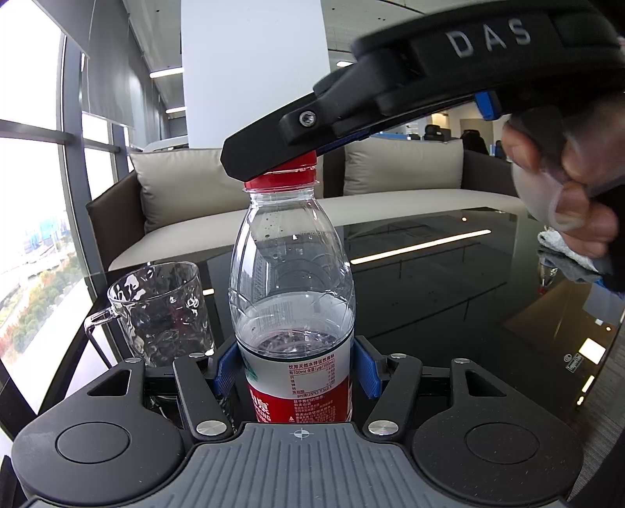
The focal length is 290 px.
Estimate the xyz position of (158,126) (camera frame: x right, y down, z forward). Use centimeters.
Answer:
(-304.5, -304.6, 497.1)

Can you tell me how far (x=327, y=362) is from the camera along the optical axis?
0.377 ft

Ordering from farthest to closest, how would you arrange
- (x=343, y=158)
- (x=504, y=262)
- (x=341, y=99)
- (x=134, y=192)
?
1. (x=343, y=158)
2. (x=134, y=192)
3. (x=504, y=262)
4. (x=341, y=99)

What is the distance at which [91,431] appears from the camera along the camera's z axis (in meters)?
0.049

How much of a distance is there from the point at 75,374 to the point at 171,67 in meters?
5.463

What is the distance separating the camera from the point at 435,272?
1.519ft

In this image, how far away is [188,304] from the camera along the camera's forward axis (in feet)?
0.649

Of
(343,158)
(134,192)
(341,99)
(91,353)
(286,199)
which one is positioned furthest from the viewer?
(343,158)

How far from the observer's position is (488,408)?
0.197 ft

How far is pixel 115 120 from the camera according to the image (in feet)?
7.247

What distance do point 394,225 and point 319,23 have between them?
1.657 metres

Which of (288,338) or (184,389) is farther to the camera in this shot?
(288,338)

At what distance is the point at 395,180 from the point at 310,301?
63.18 inches

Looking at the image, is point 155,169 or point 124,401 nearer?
point 124,401

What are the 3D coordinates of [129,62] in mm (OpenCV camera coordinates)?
(-2352, -2820, 2574)

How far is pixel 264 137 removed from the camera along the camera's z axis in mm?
95

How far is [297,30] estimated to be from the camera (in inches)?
54.61

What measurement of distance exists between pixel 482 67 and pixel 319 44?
2006 millimetres

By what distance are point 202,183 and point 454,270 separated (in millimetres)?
1128

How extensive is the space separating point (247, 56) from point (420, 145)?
1179 millimetres

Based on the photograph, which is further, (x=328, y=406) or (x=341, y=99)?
(x=328, y=406)

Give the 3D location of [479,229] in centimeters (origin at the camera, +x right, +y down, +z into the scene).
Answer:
(48.2, -11.8, 69.0)

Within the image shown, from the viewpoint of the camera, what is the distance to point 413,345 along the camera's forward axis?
295mm
